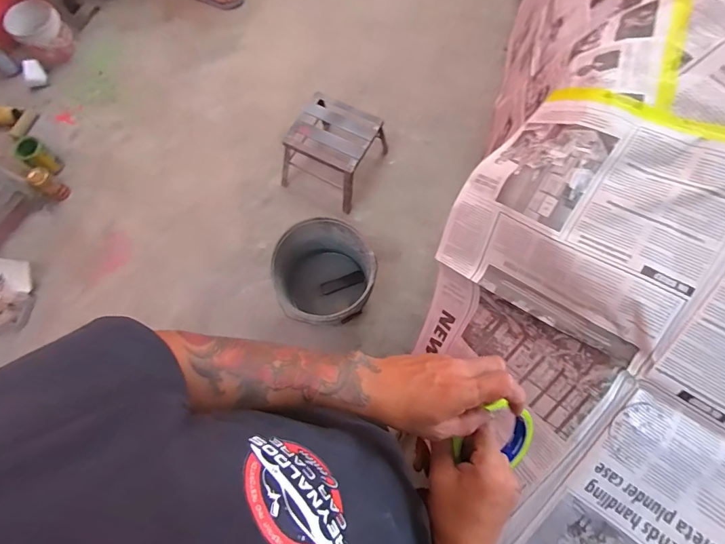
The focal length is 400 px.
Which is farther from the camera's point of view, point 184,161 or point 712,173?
point 184,161

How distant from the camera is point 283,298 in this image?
1.196 m

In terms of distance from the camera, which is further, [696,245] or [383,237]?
[383,237]

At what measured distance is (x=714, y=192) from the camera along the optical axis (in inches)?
17.32

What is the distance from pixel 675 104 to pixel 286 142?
1113mm

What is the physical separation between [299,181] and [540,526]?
1.310 m

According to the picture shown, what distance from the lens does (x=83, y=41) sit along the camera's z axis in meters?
1.680

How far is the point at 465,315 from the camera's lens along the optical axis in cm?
64.8

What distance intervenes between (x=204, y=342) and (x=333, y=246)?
0.915 metres

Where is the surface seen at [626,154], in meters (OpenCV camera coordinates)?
(0.309, -0.138, 0.472)

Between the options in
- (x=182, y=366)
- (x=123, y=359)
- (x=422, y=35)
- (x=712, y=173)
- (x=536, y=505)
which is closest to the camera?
(x=123, y=359)

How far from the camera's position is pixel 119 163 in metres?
1.517

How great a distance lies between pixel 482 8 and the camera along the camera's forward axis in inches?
76.04

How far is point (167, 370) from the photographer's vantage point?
0.317 meters

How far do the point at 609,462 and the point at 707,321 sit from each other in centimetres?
19.0

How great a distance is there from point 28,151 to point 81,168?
168 mm

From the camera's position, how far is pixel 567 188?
1.620 ft

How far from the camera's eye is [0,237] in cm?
135.8

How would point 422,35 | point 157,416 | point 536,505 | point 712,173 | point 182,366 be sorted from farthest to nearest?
point 422,35 > point 536,505 > point 712,173 > point 182,366 > point 157,416

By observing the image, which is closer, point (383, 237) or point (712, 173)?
point (712, 173)

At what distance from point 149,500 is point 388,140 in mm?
1595

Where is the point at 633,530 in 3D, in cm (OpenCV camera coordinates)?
(30.8, 29.3, 47.1)

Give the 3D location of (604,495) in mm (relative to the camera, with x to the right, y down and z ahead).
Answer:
(278, 256, 475)
